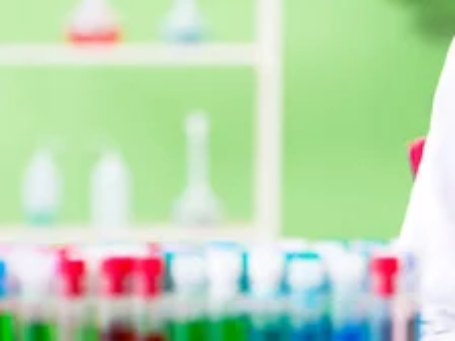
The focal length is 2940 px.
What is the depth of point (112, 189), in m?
3.41
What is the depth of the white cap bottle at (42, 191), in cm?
340.6
